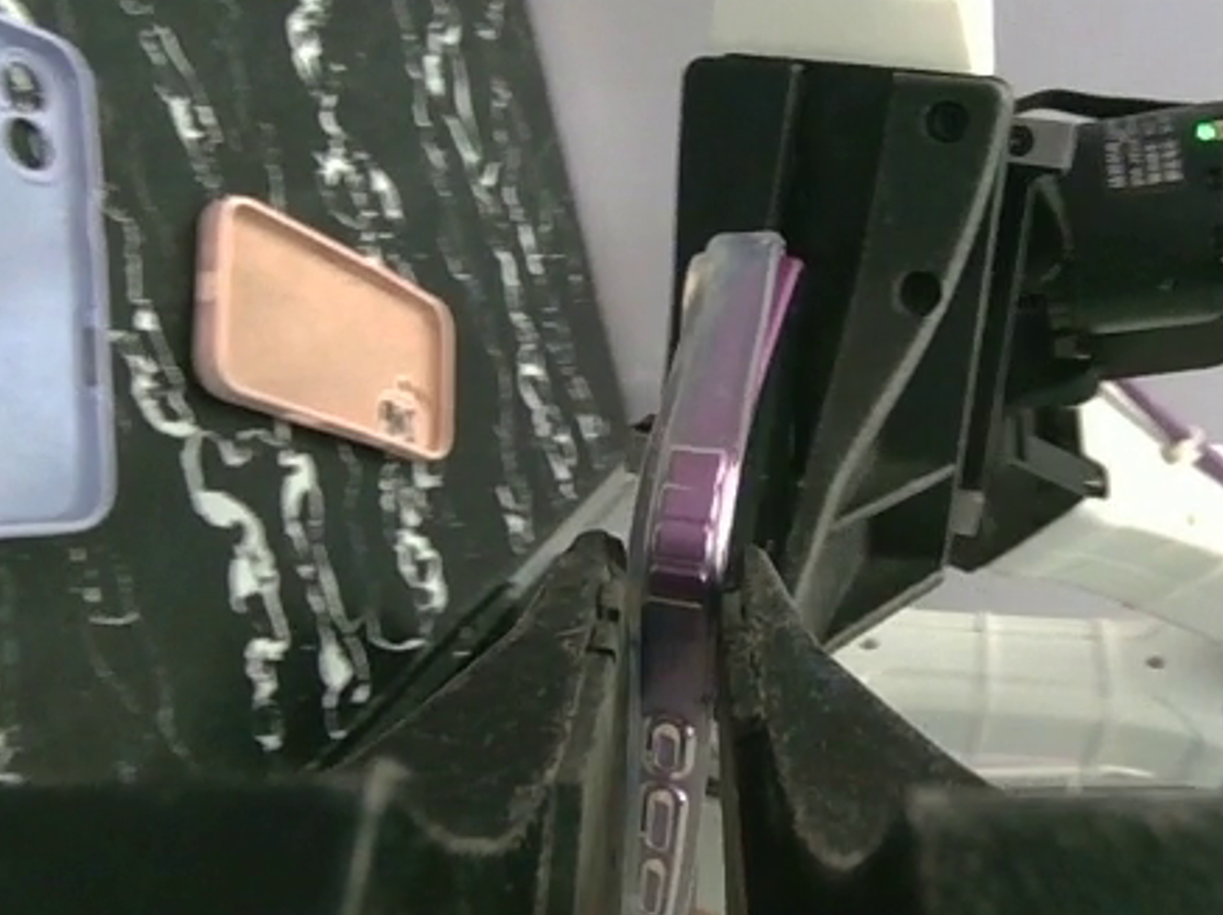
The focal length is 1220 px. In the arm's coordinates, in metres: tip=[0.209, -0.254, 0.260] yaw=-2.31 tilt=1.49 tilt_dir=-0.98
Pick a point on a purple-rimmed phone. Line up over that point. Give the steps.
Purple-rimmed phone: pixel (743, 272)
Going straight down, the gripper lands: left of the picture
Gap right in the picture ≈ 0.006 m
Gap up in the picture ≈ 0.044 m
Picture right, in the arm's axes = (cos(yaw), sin(yaw)) = (cos(-2.31), sin(-2.31)) = (-0.674, -0.739)
Picture up, in the arm's axes = (-sin(yaw), cos(yaw)) = (0.739, -0.674)
Move = gap right × picture right + gap up × picture up = 0.006 × (-0.674, -0.739) + 0.044 × (0.739, -0.674) = (0.028, -0.034) m
Goal = tip + move = (0.209, -0.254) + (0.028, -0.034) = (0.237, -0.288) m
Distance to move = √(0.028² + (-0.034)²) = 0.044 m
Lined up to begin with (within 0.02 m)? 0.044 ≥ 0.02, so no
